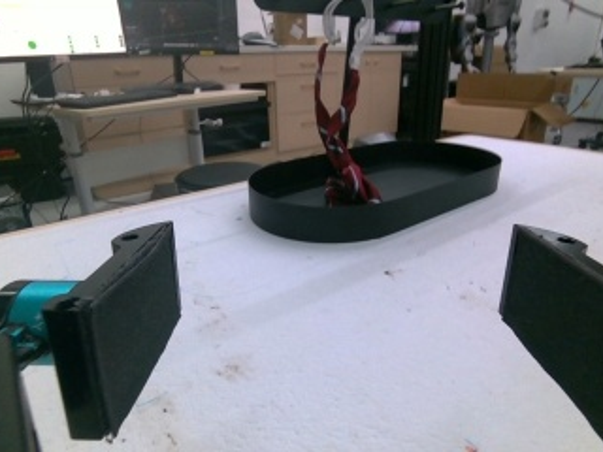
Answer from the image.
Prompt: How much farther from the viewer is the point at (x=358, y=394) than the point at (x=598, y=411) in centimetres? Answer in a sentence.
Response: From the camera, the point at (x=358, y=394) is more distant than the point at (x=598, y=411) by 10.5 cm.

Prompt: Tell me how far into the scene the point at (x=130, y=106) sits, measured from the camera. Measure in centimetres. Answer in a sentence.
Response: From the look of it, the point at (x=130, y=106) is 131.6 cm from the camera.

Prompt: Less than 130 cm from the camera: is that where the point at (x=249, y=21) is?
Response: Nope.

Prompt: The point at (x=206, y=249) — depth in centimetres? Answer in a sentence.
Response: In camera coordinates, the point at (x=206, y=249) has a depth of 31.2 cm.

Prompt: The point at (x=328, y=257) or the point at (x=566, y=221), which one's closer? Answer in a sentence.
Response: Measured from the camera, the closer of the point at (x=566, y=221) and the point at (x=328, y=257) is the point at (x=328, y=257).

